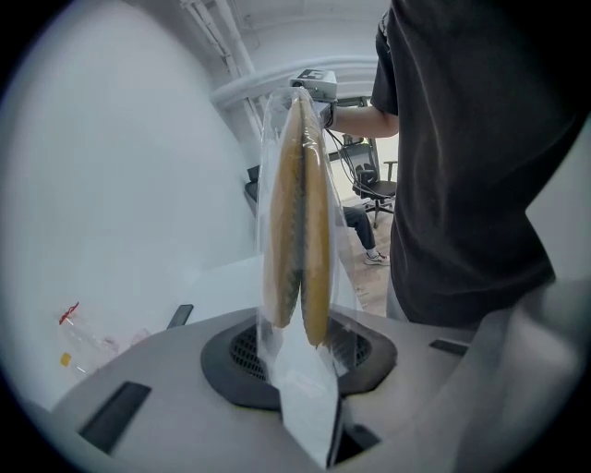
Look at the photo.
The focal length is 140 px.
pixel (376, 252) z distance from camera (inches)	47.8
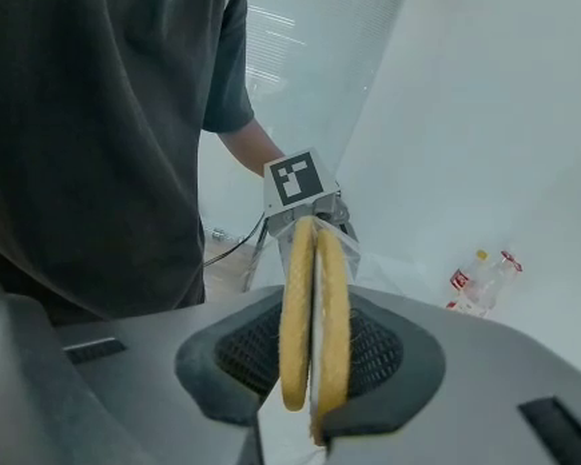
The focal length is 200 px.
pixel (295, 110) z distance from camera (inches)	45.6
